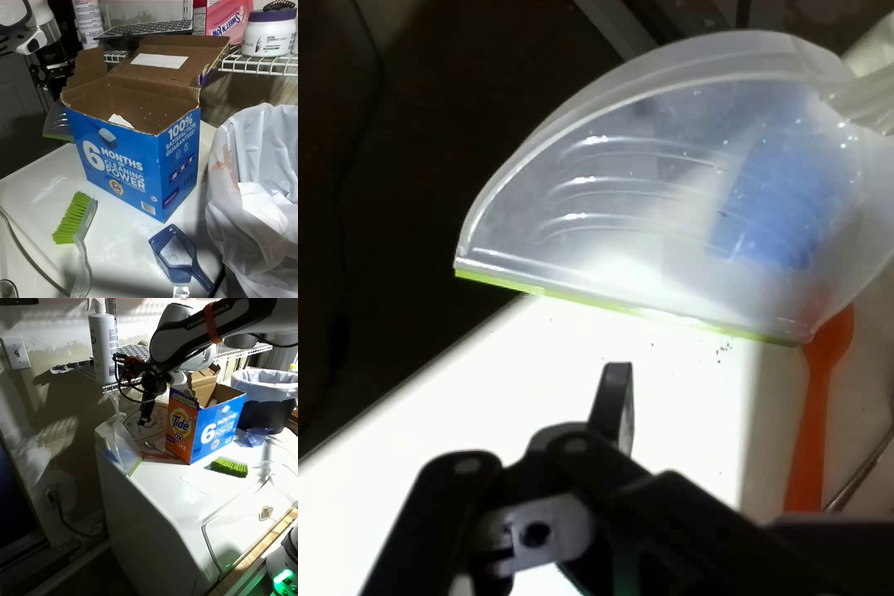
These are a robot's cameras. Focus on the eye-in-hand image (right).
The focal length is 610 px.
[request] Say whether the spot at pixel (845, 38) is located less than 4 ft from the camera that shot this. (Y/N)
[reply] Y
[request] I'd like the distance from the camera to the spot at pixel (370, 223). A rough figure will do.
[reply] The camera is 4 ft from the spot at pixel (370, 223).
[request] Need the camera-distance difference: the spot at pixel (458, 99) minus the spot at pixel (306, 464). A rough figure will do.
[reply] 3 ft more distance.
